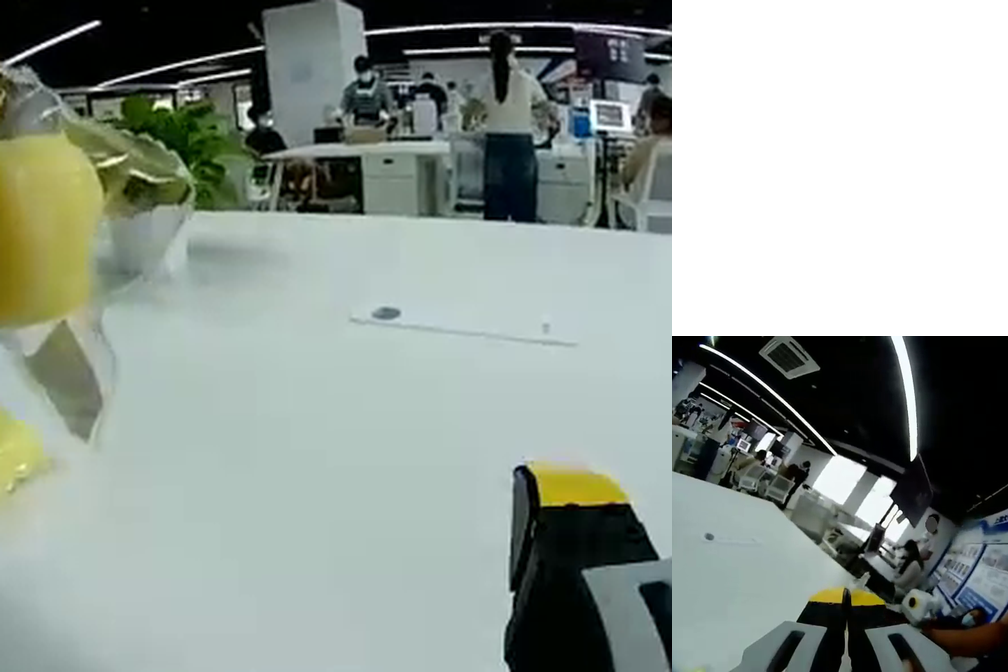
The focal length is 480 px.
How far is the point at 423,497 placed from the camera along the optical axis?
0.339 meters

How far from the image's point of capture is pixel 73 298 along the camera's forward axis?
0.495ft

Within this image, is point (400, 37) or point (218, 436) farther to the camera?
point (400, 37)

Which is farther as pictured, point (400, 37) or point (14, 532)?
point (400, 37)

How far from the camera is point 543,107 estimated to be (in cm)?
246.5

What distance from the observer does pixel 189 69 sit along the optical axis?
17.027 ft

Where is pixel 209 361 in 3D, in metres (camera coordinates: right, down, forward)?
(-0.141, 0.031, 0.529)

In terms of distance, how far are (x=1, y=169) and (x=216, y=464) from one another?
0.299 meters

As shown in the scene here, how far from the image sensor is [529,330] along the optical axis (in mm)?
570

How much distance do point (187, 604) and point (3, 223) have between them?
0.240m

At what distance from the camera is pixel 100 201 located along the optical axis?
149 millimetres

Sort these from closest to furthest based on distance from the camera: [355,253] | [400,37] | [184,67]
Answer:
[355,253]
[184,67]
[400,37]

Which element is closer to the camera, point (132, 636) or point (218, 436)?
point (132, 636)

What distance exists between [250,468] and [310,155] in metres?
3.390

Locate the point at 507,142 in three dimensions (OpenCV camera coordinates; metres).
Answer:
(1.045, -1.064, 2.501)

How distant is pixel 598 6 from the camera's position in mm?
4627

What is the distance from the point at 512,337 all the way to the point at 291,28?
5.966 metres

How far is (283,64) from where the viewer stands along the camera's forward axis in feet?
17.456

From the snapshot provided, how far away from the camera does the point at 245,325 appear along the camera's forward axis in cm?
61.9

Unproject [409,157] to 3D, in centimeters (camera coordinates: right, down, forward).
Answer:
(53.5, -117.4, 306.1)

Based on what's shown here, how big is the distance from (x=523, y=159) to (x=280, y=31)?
4227 mm

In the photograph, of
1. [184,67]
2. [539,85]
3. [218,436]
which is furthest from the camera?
[184,67]

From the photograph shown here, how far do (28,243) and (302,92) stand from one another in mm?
6082
